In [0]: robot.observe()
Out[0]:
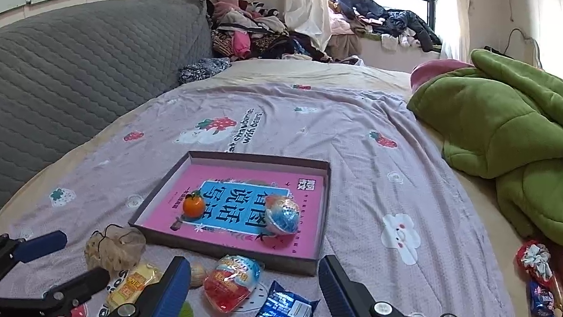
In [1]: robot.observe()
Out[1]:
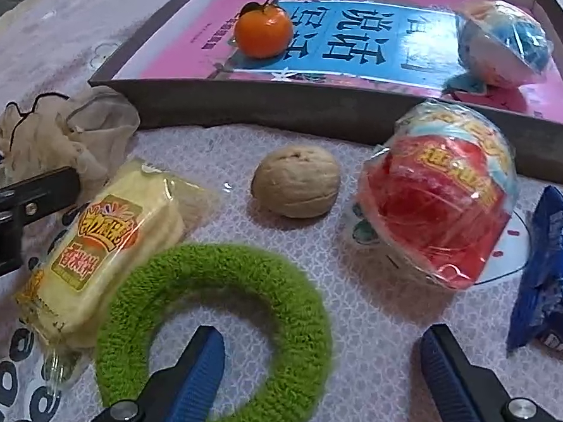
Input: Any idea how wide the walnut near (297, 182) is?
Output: 0.033 m.
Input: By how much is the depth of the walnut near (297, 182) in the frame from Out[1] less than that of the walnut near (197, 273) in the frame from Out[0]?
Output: 0.148 m.
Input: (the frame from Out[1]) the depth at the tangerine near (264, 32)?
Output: 0.216 m.
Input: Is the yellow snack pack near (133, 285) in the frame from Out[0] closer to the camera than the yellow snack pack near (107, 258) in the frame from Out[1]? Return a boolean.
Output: False
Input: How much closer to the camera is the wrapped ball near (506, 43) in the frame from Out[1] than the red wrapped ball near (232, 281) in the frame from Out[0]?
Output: 0.088 m.
